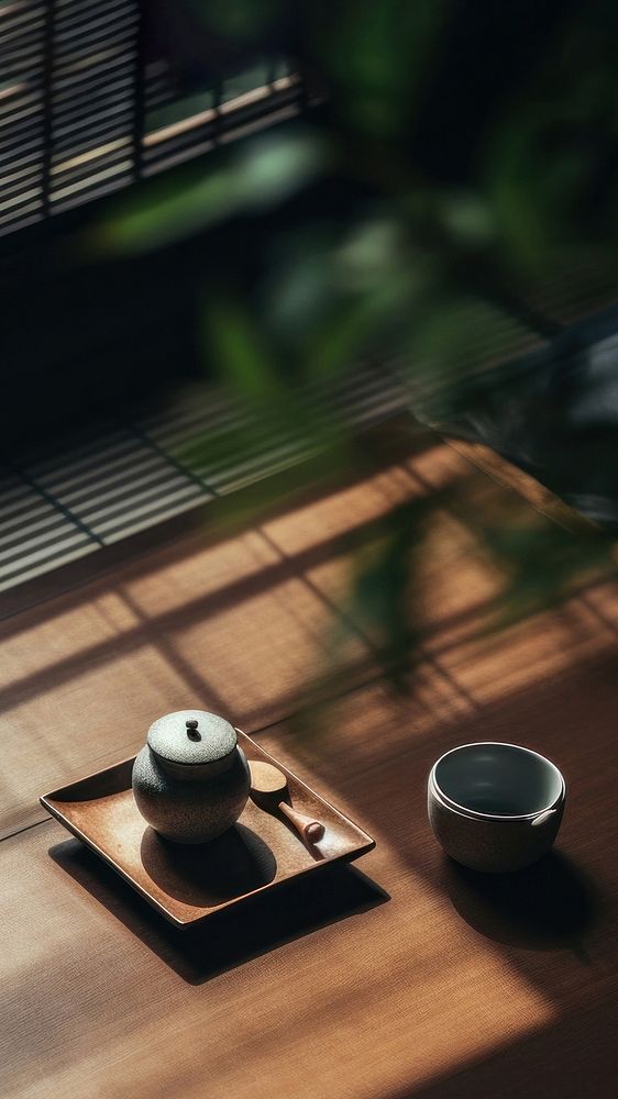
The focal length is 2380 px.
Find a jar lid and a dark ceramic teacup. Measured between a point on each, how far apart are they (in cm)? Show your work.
Jar lid: at (191, 737), depth ≈ 166.6 cm
Dark ceramic teacup: at (495, 806), depth ≈ 171.1 cm
Difference in the image plane ≈ 22.2 cm
Depth difference = 171.1 - 166.6 = 4.5 cm
Straight-line distance = √(difference in the image plane² + depth difference²) = √(22.2² + 4.5²) = 22.7 cm
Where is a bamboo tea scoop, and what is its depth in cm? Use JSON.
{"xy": [275, 799], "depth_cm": 173.6}
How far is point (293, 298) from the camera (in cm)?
83.4
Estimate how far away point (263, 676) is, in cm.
184.9
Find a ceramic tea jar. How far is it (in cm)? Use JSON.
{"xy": [191, 776], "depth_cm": 165.9}
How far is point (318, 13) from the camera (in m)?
0.829
